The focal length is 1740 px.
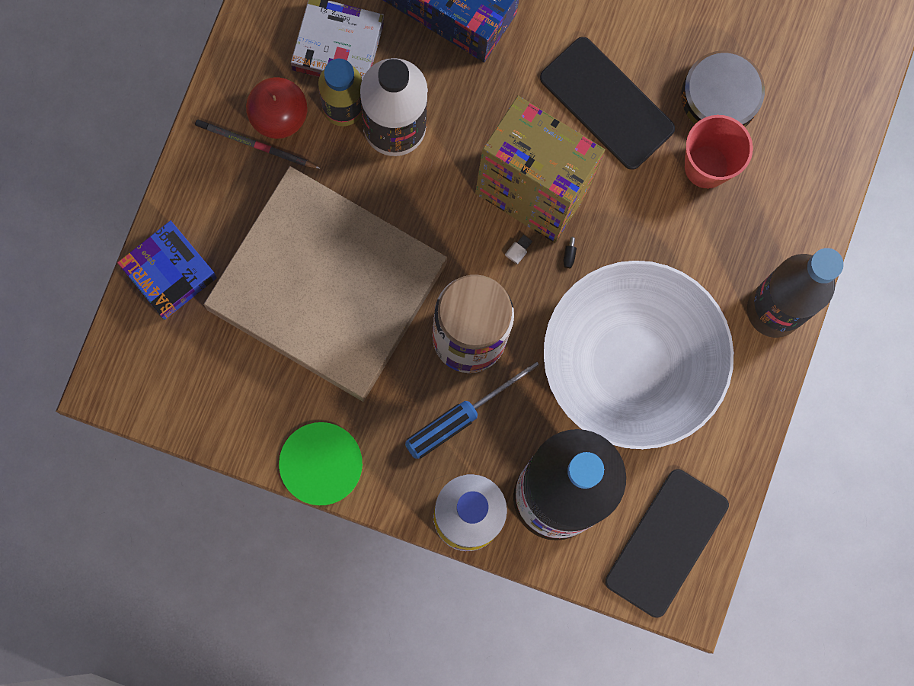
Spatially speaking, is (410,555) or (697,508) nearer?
(697,508)

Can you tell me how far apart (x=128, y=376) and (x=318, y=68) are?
1.245ft

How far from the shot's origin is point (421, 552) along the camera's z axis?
8.858 ft

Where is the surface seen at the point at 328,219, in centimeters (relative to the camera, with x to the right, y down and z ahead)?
(-13.3, -12.8, 180.4)

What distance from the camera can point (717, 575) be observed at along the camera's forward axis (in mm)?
1791

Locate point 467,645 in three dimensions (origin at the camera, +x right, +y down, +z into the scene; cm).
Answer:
(1.6, 46.6, 267.8)

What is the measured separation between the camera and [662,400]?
181.3 centimetres

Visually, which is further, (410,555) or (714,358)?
(410,555)

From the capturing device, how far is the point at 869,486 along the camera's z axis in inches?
107.79

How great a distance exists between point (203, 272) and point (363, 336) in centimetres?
17.9

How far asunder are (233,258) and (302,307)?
89mm

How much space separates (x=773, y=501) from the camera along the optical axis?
107.45 inches

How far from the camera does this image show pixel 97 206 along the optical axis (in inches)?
109.25

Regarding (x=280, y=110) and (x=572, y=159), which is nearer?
(x=572, y=159)

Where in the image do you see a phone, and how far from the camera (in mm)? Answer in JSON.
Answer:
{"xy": [666, 543], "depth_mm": 1787}

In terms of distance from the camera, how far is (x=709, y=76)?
184.3cm

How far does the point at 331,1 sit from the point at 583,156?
0.38 metres

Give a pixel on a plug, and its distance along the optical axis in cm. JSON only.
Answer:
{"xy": [570, 254], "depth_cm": 183.0}

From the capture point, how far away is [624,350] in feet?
5.98
